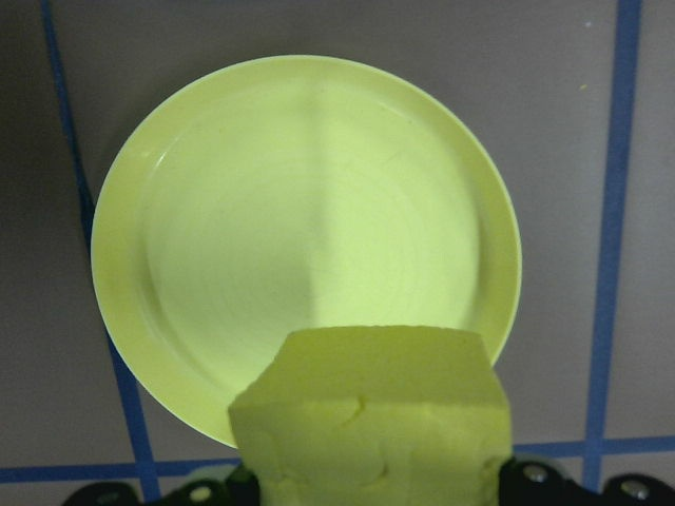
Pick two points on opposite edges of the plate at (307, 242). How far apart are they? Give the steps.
Real size ≈ 19.7 cm
Edge pixels: (98, 298), (497, 170)
Apparent size = √((497 − 98)² + (298 − 170)²) = 419 px
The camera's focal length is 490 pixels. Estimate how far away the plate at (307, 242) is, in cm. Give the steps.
Depth = focal length × real size ÷ apparent size = 490 × 19.7 ÷ 419 = 23.0 cm
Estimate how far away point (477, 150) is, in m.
0.22
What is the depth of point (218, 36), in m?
0.21
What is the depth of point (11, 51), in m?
0.21
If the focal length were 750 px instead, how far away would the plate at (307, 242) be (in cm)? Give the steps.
Depth = focal length × real size ÷ apparent size = 750 × 19.7 ÷ 419 = 35.3 cm
